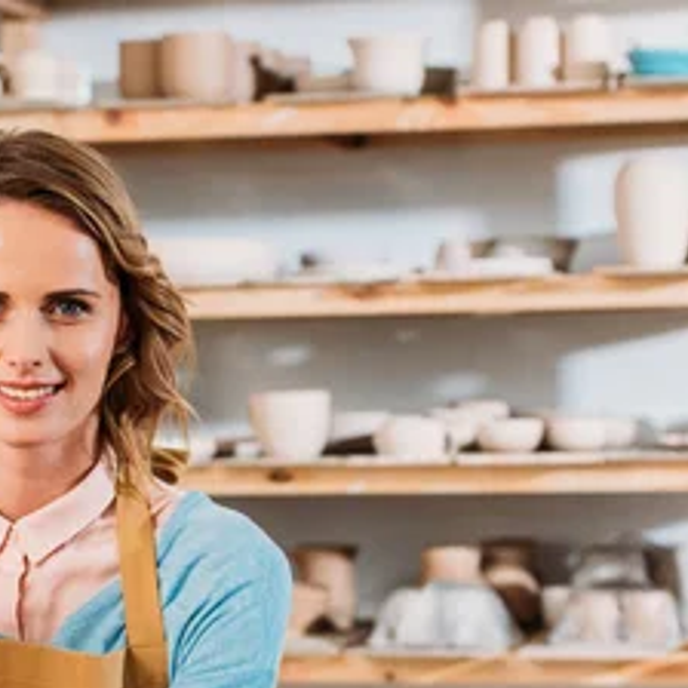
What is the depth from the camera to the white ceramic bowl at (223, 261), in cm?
429.3
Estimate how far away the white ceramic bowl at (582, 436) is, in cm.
422.7
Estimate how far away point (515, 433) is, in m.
4.219
